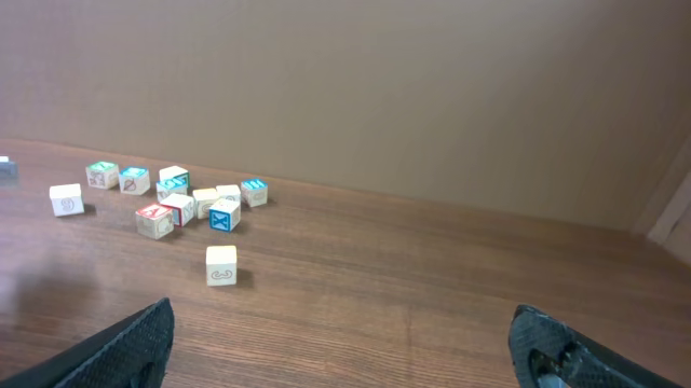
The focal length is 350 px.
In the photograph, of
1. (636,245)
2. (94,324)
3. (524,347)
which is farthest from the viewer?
(636,245)

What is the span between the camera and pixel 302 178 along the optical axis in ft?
2.12

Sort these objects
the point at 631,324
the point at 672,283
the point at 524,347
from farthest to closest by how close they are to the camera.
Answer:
the point at 672,283 > the point at 631,324 > the point at 524,347

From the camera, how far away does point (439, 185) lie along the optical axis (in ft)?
2.08

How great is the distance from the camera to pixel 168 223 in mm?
435

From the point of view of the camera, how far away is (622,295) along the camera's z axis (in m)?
0.46

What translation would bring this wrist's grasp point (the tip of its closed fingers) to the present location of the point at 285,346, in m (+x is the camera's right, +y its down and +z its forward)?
(-0.050, 0.102, 0.216)

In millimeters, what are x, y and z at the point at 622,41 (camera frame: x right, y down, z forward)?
(418, -226, 517)

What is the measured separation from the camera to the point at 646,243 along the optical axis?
0.61 meters

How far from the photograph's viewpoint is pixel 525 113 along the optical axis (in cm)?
57.1

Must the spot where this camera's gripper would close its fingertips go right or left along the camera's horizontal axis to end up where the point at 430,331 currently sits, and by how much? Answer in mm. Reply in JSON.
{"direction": "right", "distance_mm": 89}

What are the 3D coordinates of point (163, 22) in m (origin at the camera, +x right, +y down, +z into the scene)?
(-0.282, -0.270, 0.547)

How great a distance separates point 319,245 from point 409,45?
0.33 m

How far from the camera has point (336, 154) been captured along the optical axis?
0.62 metres

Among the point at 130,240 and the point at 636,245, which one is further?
the point at 636,245

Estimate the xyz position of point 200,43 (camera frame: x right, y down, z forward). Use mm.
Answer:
(-227, -239, 557)

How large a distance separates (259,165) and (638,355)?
580 millimetres

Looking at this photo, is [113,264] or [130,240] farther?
[130,240]

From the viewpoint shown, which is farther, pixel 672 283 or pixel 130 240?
pixel 672 283

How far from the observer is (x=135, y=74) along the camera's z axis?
1.916ft

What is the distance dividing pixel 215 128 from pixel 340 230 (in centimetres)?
29.8

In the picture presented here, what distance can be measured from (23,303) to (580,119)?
75.6 cm

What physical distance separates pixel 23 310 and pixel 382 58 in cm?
52.7

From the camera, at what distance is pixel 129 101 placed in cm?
60.4

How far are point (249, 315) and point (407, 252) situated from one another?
0.754 feet

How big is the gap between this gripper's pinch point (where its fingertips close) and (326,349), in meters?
0.24

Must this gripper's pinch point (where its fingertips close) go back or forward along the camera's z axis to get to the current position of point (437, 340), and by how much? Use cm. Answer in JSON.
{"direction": "forward", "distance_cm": 24.7}
